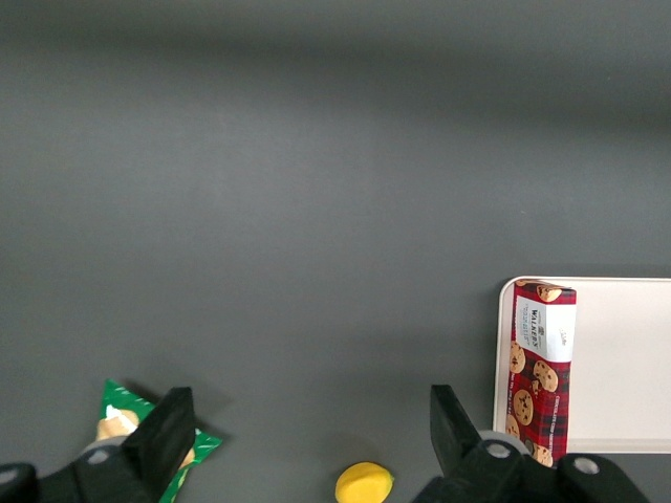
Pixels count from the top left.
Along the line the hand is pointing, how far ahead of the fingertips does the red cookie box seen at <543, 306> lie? about 29.7 cm
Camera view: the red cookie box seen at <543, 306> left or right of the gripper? right
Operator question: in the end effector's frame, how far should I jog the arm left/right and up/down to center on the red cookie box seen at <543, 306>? right by 25.0 cm, down by 5.5 cm
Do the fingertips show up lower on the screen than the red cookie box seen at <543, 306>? yes
